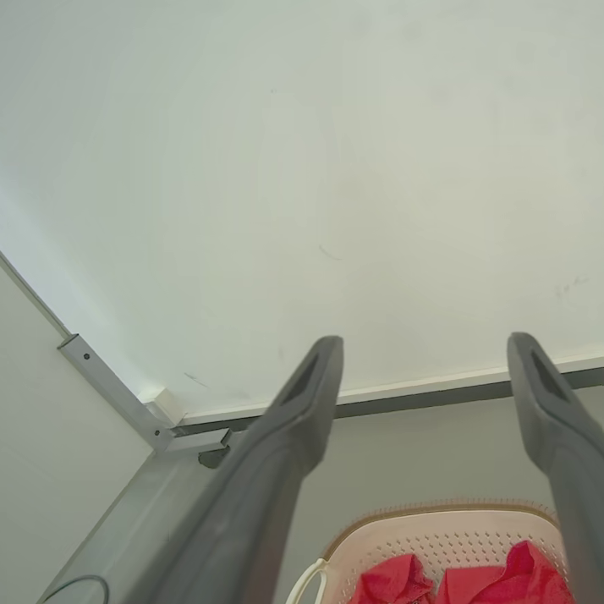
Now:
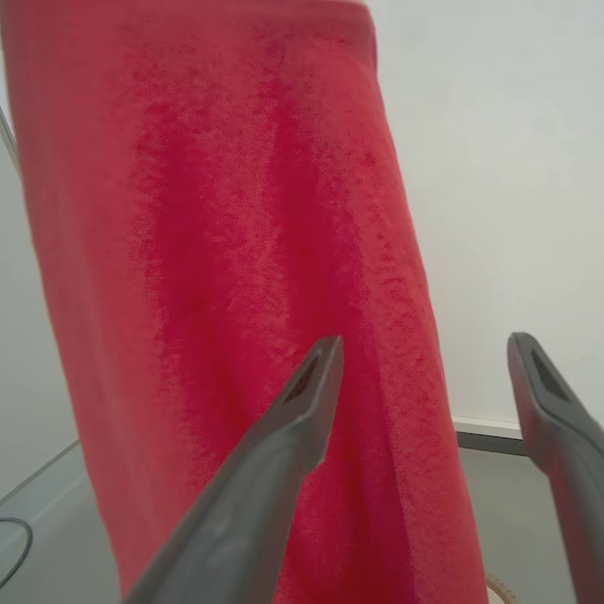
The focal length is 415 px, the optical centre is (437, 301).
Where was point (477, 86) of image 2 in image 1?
[399, 35]
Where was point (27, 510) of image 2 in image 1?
[98, 563]
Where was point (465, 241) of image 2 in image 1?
[432, 196]
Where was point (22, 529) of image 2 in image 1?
[97, 585]
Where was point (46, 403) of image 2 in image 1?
[82, 463]
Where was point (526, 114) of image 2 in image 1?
[455, 50]
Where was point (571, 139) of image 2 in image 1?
[506, 62]
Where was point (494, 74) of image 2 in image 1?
[412, 18]
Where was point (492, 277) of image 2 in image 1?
[468, 225]
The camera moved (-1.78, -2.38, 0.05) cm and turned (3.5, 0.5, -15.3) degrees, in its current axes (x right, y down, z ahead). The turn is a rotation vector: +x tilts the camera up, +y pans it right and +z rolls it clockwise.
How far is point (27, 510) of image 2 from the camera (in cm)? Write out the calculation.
In image 1: (98, 563)
Lens distortion: too large to triangulate
Estimated depth ≈ 68.3 cm
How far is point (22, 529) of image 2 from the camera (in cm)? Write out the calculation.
In image 1: (97, 585)
Lens distortion: too large to triangulate
Estimated depth ≈ 67.1 cm
